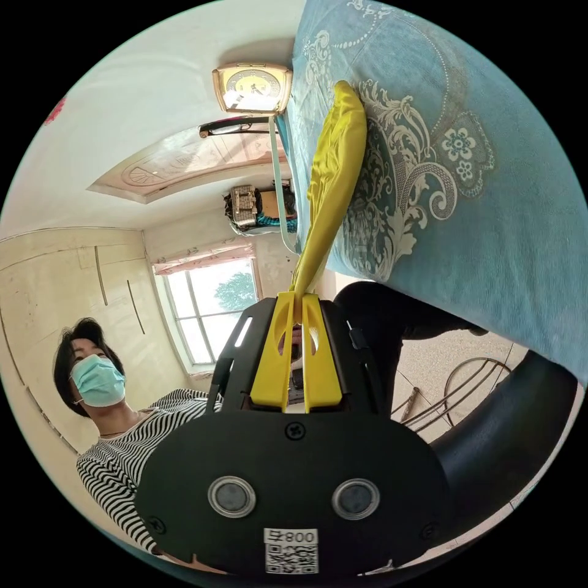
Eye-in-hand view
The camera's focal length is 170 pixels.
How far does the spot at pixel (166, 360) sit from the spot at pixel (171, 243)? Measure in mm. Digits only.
2853
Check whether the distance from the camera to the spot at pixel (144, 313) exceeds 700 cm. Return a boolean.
False
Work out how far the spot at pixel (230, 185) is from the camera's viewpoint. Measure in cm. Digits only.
217
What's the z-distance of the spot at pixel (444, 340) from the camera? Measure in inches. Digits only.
27
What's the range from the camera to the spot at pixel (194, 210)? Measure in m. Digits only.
2.78
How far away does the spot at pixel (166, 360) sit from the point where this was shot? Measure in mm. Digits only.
3424
